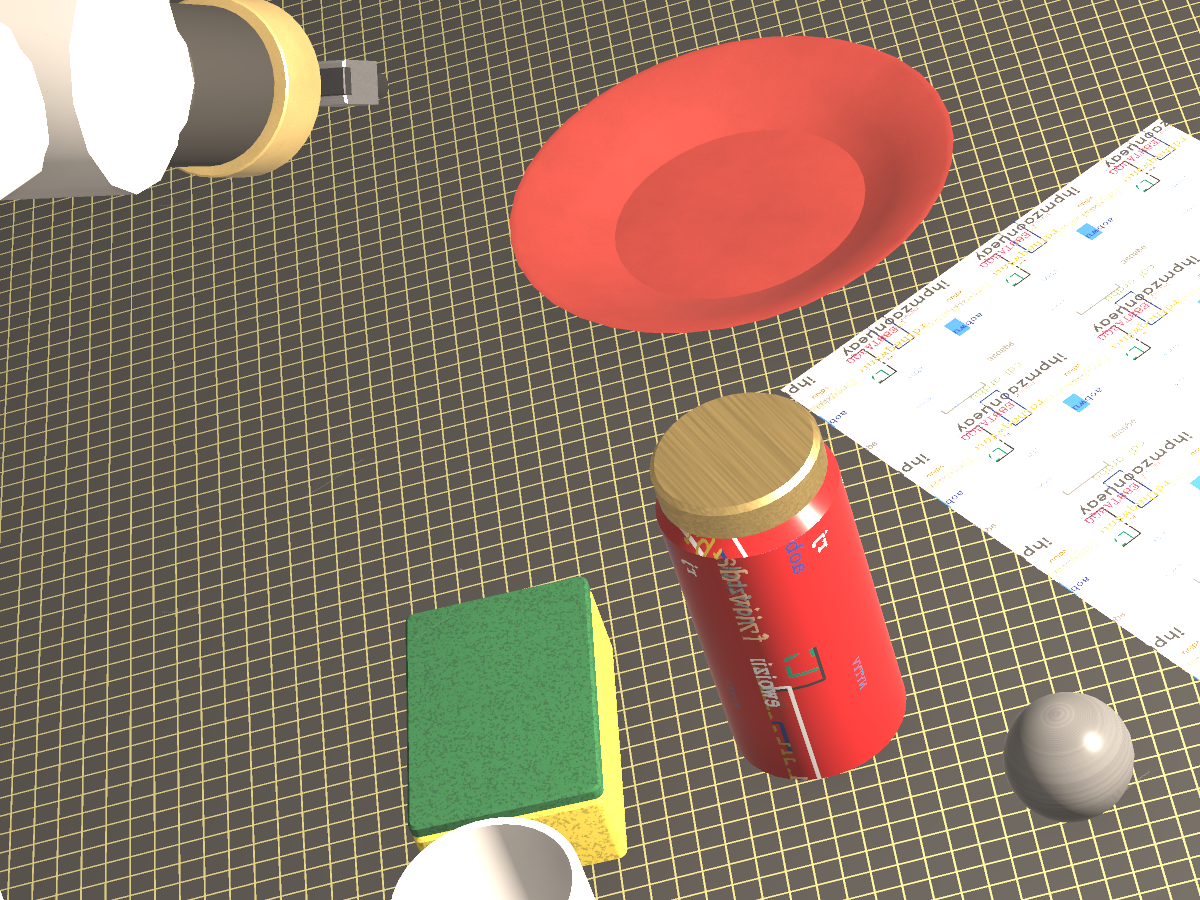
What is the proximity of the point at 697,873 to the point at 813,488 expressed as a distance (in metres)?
0.16

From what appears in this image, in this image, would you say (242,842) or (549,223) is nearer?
(242,842)

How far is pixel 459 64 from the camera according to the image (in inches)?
65.22

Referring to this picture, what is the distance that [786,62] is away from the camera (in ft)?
5.12

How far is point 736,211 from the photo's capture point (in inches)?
59.66

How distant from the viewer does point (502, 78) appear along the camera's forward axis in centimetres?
163.9

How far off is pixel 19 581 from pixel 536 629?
0.27 m

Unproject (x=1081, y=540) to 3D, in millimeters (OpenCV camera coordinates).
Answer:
(181, 34, 1324)

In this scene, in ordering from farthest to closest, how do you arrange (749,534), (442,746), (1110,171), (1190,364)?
(1110,171) → (1190,364) → (442,746) → (749,534)

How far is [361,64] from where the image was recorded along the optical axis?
144.2cm

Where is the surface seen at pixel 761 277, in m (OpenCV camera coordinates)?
(0.068, -0.073, 1.479)

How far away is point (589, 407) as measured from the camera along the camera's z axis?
145.4 cm

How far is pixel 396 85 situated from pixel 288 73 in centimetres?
25.6

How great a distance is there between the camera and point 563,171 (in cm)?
154.6

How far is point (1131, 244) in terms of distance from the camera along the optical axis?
1.44m

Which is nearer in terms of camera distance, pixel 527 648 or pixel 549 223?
pixel 527 648

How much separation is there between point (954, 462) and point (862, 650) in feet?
0.52

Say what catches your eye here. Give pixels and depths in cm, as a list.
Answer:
- sponge (515,718): 127.7 cm
- plate (731,184): 153.0 cm
